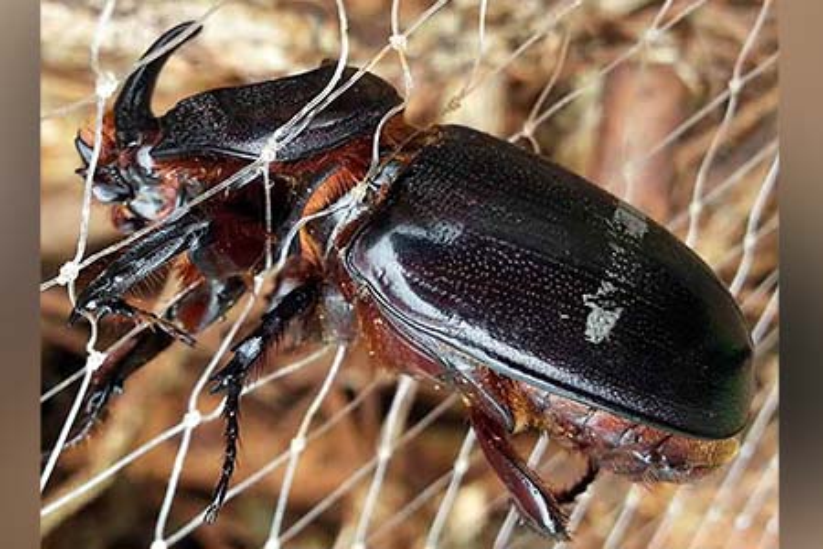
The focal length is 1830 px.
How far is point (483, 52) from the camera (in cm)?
12.1
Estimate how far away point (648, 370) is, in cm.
10.3
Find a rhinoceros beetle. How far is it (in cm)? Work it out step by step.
Location: (425, 275)
Endpoints: (79, 149), (748, 396)
Span in the image = √((748 - 79)² + (396 - 149)²) = 713 px
Actual span ≈ 4.1 cm
Distance from the camera = focal length · actual span / span in the image = 1830 · 4.1 / 713 = 10.5 cm
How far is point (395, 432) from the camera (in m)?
0.123
